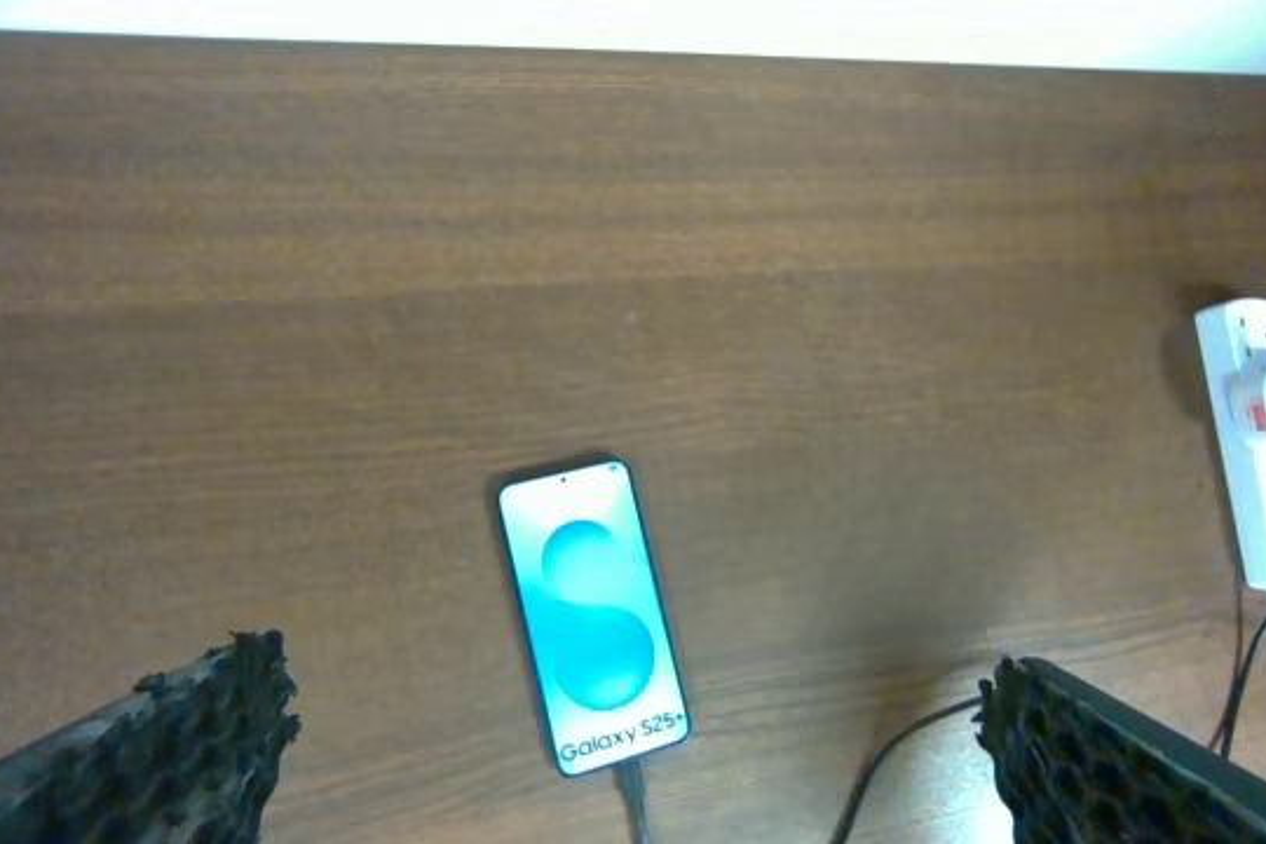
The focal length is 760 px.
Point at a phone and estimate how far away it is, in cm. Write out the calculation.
Location: (568, 507)
Opposite edges: (558, 469), (626, 759)
Span in pixels = √((626 - 558)² + (759 - 469)²) = 298 px
Physical span ≈ 15.9 cm
Distance from the camera = focal length × physical span / span in pixels = 760 × 15.9 / 298 = 40.6 cm
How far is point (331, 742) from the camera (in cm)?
37.7
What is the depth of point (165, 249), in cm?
39.0
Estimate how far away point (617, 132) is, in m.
0.47
